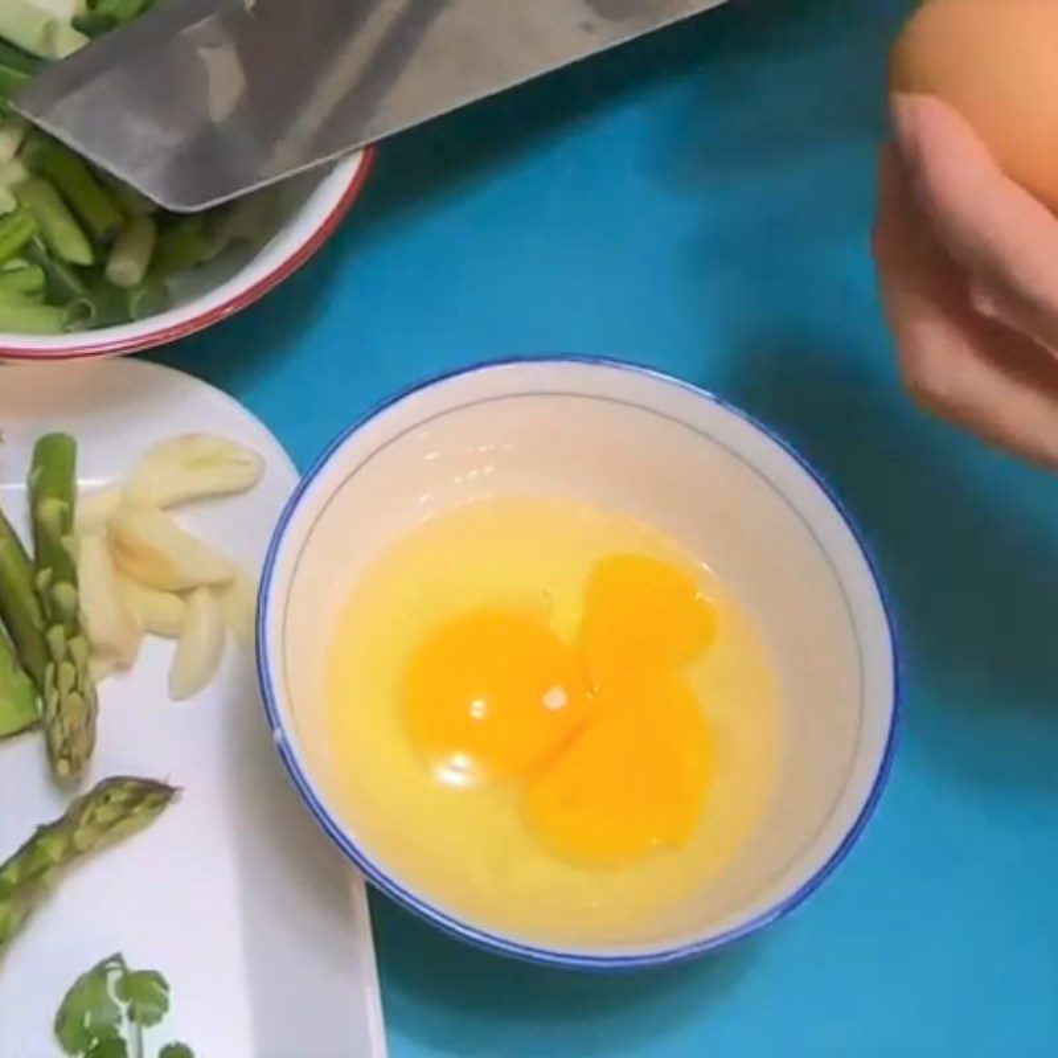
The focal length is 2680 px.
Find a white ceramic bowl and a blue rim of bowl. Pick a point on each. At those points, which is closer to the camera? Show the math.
White ceramic bowl: pixel (655, 487), depth ≈ 55.2 cm
Blue rim of bowl: pixel (479, 933), depth ≈ 47.2 cm
Comparison: 47.2 < 55.2
Closer: blue rim of bowl
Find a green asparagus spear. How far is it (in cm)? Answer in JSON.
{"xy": [61, 609], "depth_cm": 52.7}
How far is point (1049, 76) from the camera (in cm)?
48.7
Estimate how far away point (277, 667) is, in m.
0.49
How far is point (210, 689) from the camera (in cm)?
53.8
